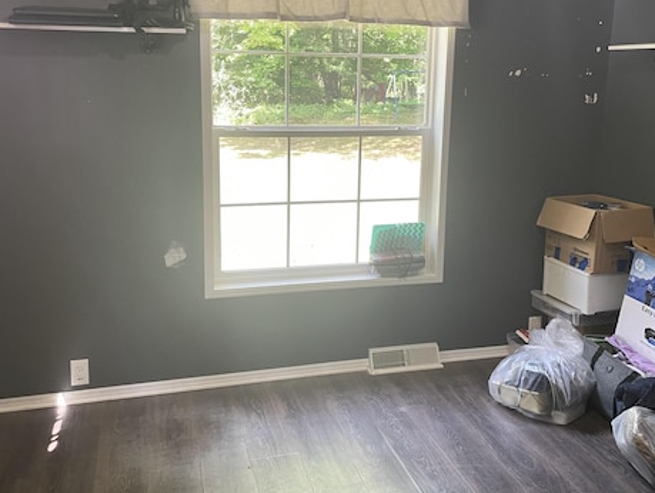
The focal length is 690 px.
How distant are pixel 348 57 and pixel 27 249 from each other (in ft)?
5.66

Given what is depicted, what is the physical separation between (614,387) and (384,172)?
148 centimetres

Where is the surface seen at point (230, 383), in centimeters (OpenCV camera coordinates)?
(-48, 68, 348)

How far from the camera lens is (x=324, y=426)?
10.2 ft

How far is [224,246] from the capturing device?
3.43 metres

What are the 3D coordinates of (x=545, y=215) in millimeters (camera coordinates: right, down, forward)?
(1150, -166, 3619)

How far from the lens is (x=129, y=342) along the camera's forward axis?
3.32m

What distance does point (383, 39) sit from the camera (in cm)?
338

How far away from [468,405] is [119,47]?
2276mm

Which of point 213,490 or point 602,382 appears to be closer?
point 213,490

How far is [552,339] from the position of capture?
11.3ft

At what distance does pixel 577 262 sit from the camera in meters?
3.48

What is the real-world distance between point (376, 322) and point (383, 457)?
925 mm

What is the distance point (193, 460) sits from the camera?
282 cm

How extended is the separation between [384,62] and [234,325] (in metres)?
1.50

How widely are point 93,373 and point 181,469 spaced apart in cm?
80

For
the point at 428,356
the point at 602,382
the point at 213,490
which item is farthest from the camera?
the point at 428,356

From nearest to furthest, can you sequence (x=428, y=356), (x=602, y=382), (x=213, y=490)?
(x=213, y=490) < (x=602, y=382) < (x=428, y=356)

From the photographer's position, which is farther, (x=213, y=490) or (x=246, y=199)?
(x=246, y=199)

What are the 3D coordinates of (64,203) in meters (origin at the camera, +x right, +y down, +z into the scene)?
(-1.16, -0.19, 3.09)

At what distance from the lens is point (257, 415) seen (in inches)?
126

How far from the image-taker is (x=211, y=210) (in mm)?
3296

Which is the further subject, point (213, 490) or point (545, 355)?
point (545, 355)
